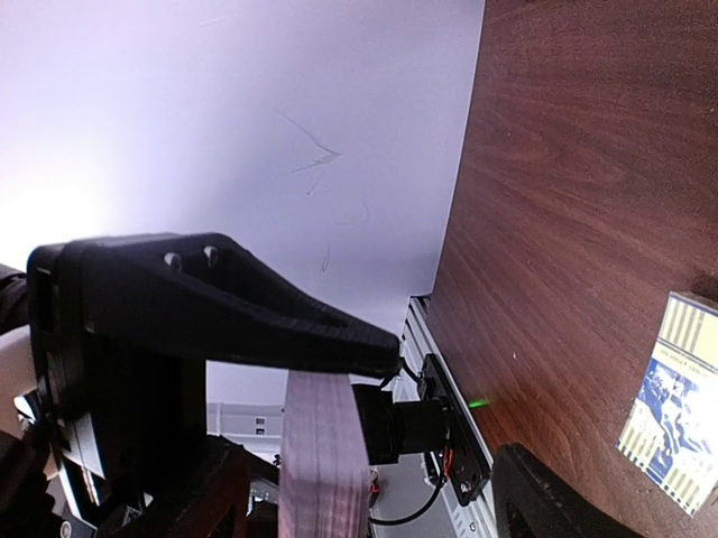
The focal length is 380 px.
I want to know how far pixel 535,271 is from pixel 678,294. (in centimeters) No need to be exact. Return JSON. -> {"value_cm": 15}
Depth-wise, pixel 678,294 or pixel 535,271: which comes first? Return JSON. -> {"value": "pixel 678,294"}
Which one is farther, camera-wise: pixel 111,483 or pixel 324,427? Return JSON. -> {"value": "pixel 111,483"}
